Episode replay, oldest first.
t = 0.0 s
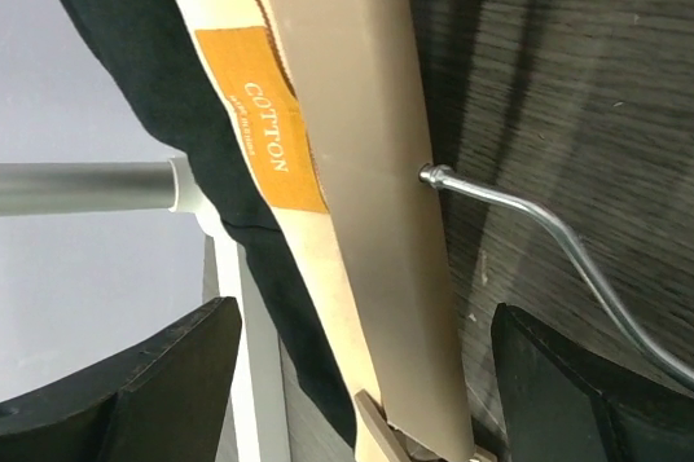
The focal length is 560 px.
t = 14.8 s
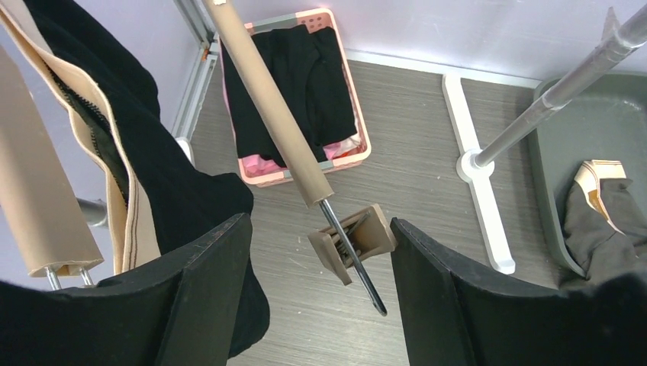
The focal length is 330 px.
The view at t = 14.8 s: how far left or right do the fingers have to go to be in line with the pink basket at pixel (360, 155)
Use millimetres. Estimate: 61 mm right.
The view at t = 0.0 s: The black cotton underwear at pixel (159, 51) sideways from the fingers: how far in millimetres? I'd say 54 mm left.
